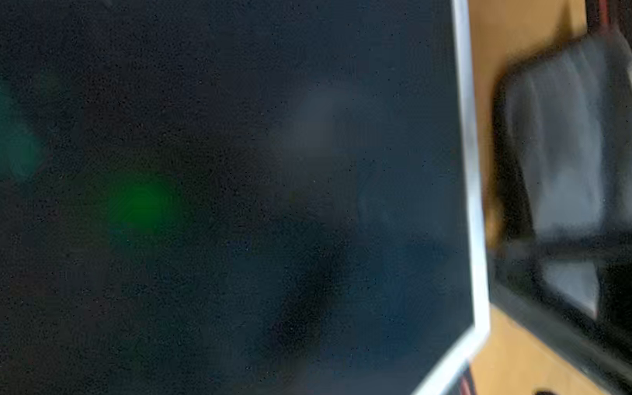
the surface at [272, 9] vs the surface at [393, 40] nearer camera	surface at [272, 9]
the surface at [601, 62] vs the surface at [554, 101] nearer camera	surface at [554, 101]
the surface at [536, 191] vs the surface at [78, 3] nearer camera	surface at [78, 3]
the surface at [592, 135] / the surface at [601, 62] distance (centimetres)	6.6
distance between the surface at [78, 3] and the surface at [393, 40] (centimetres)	12.9
